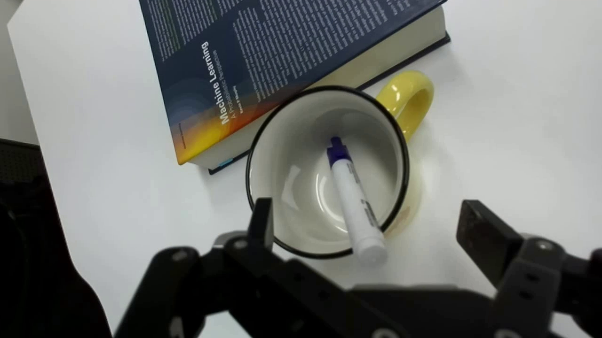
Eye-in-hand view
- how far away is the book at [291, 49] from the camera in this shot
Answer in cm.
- The book at [291, 49] sits about 26.2cm away.
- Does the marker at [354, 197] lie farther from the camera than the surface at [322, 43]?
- no
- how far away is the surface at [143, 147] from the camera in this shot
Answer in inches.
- 15.3in or so.
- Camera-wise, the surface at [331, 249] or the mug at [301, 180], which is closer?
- Going with the surface at [331, 249].
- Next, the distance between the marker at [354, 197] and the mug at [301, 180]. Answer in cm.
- It's about 7.4cm.
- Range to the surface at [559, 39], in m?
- The depth is 0.221m.
